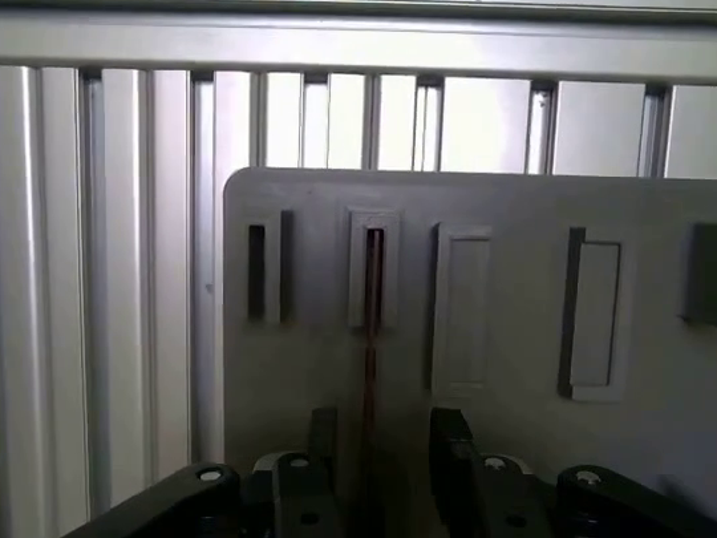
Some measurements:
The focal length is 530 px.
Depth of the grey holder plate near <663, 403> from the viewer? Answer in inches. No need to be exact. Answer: About 7 in.
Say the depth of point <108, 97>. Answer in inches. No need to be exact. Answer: Around 7 in.
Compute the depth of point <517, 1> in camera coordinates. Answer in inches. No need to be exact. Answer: 7 in.
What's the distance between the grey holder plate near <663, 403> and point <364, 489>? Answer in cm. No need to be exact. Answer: I'd say 11 cm.
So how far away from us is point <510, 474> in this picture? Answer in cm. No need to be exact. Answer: I'd say 10 cm.
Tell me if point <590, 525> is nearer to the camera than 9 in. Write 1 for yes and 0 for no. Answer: 1
